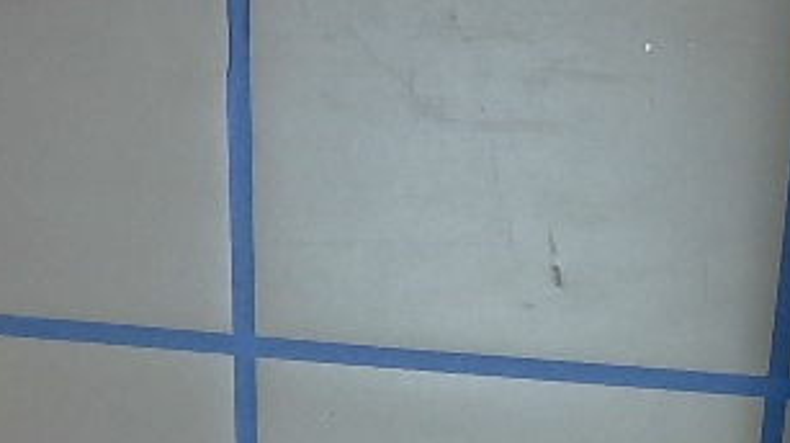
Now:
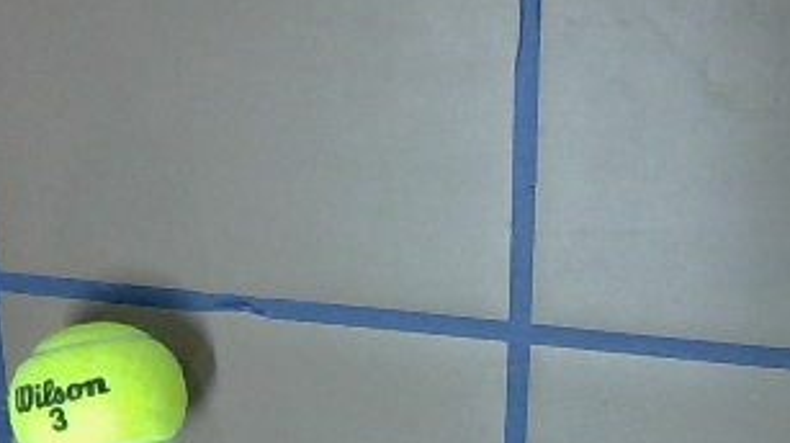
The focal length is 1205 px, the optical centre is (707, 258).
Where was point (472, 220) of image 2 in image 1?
[192, 232]
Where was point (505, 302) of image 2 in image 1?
[229, 315]
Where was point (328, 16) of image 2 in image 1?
[41, 33]
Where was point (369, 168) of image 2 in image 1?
[88, 182]
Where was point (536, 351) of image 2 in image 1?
[262, 364]
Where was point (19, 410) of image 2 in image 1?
out of view
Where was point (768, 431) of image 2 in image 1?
[496, 440]
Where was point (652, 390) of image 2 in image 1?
[379, 401]
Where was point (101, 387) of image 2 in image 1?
out of view
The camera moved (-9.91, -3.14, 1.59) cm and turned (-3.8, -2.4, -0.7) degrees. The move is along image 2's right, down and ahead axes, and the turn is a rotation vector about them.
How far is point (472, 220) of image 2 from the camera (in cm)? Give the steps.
Same point in image 1: (192, 232)
Lens distortion: small
Without the rotation = (192, 232) rotated by (3.8, 2.4, 0.7) degrees = (250, 147)
Shift in x = 250 - 472 = -222 px
Pixels from centre = 250 - 707 = -457 px
Depth = (focal length * move right - pixels from centre * move ahead) / shift = (1205 * (-9.91) - (-457) * 1.59) / (-222) = (-11941.55 - (-726.63)) / (-222) = -11214.92 / (-222) = 50.5 cm
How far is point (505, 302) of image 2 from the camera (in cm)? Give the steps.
Same point in image 1: (229, 315)
Lens distortion: small
Without the rotation = (229, 315) rotated by (3.8, 2.4, 0.7) degrees = (287, 229)
Shift in x = 287 - 505 = -218 px
Pixels from centre = 287 - 707 = -420 px
Depth = (focal length * move right - pixels from centre * move ahead) / shift = (1205 * (-9.91) - (-420) * 1.59) / (-218) = (-11941.55 - (-667.8)) / (-218) = -11273.75 / (-218) = 51.7 cm
